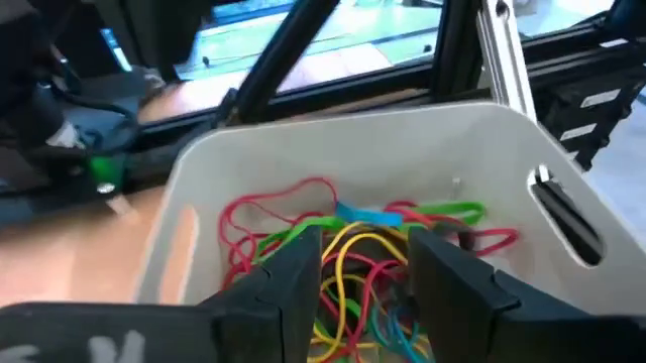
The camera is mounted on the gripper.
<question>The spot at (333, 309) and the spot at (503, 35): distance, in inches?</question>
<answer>9.0 in</answer>
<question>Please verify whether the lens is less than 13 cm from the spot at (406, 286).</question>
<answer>Nope</answer>
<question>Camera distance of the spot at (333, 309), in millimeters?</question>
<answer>165 mm</answer>
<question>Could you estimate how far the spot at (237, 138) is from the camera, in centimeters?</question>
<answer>19.3 cm</answer>
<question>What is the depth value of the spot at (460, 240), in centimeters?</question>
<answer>21.2 cm</answer>
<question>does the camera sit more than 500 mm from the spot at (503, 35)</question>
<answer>Nope</answer>
